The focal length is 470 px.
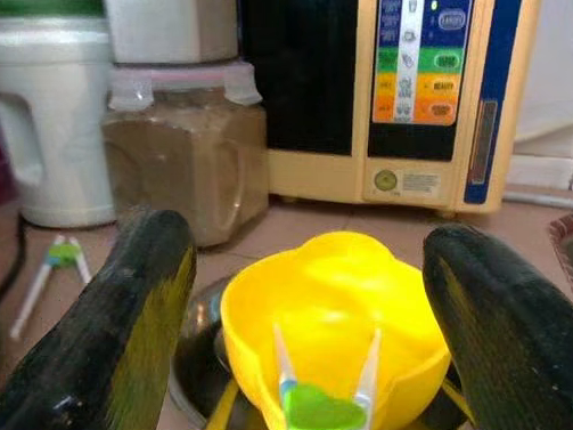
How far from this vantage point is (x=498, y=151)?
38.2 centimetres

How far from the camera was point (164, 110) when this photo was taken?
0.340 metres

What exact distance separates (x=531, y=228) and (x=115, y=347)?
443 millimetres

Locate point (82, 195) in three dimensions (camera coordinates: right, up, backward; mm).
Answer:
(-180, 17, -401)

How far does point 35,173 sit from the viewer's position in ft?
1.313

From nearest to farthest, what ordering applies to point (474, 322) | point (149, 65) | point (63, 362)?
point (63, 362) → point (474, 322) → point (149, 65)

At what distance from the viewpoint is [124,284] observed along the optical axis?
7.2 centimetres

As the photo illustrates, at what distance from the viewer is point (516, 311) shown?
0.069m

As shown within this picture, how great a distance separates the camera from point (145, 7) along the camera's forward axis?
333 mm

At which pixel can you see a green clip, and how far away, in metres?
(321, 428), 0.138 metres

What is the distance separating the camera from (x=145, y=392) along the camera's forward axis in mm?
73

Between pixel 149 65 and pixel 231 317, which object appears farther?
pixel 149 65

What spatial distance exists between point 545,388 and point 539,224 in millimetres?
430

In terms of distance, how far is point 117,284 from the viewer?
7.2cm

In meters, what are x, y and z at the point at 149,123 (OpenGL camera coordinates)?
(-0.102, 0.068, -0.341)

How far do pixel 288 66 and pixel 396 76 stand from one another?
0.093 metres

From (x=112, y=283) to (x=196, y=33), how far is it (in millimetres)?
309

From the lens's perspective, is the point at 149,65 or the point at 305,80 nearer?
the point at 149,65
